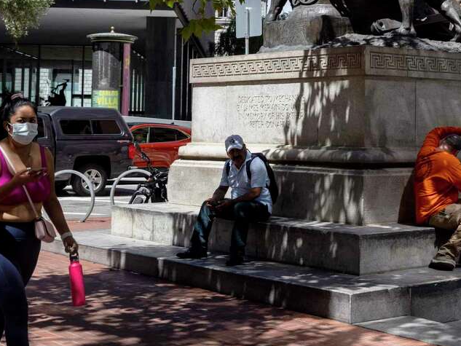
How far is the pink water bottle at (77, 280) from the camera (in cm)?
529.7
